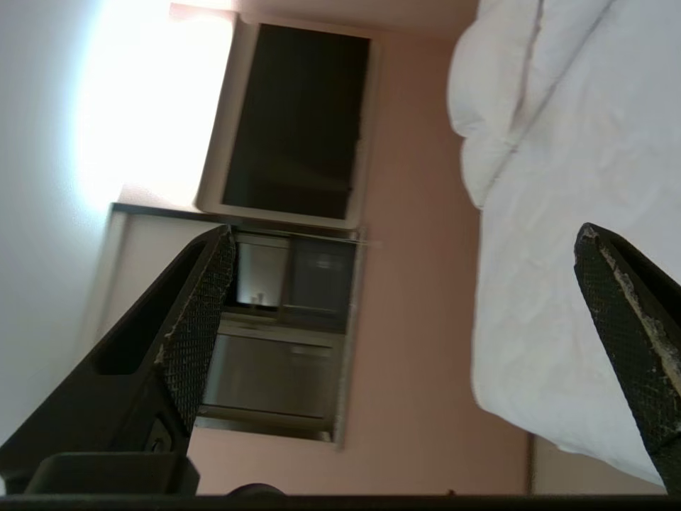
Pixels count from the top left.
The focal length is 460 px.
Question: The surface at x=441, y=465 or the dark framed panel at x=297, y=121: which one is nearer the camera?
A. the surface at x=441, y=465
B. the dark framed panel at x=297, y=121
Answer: A

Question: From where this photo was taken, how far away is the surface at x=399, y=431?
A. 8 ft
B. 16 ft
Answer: A

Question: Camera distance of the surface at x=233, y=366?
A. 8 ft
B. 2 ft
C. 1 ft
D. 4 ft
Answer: A

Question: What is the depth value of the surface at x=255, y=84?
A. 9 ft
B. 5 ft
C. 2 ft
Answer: A

